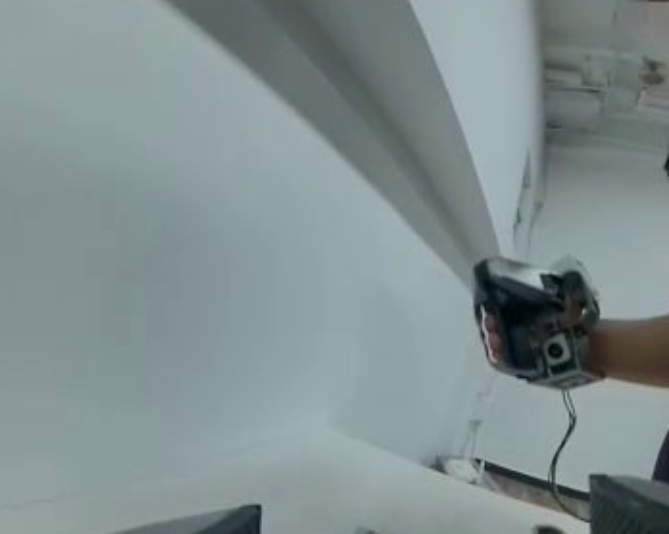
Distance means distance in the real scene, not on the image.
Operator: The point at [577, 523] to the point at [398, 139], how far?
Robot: 34.3in
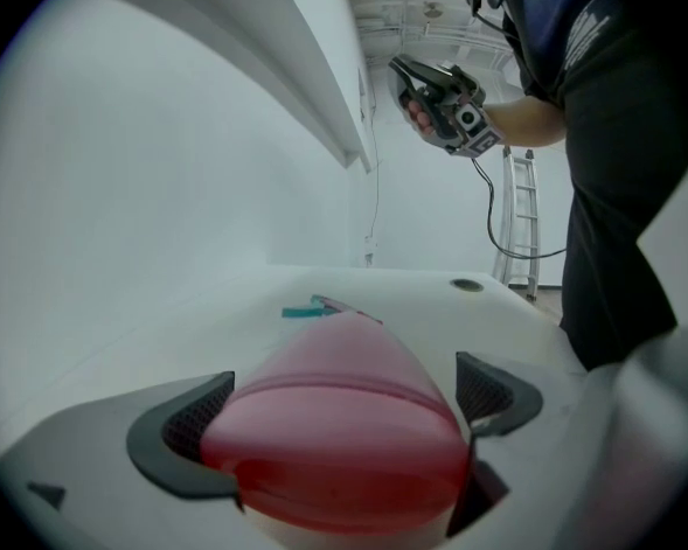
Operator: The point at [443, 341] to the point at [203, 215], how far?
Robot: 17.1in
